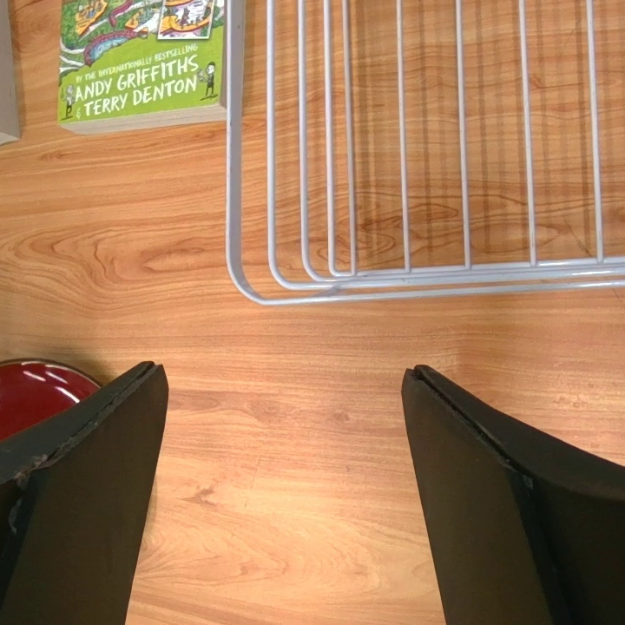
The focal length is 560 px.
Would the hand remain short of the dish rack @ 516,273 following a 20 cm forward move along its axis? Reply YES or NO.
Answer:
NO
distance left right from fingers to the dish rack @ 516,273? No need to be exact.
Answer:
11 cm right
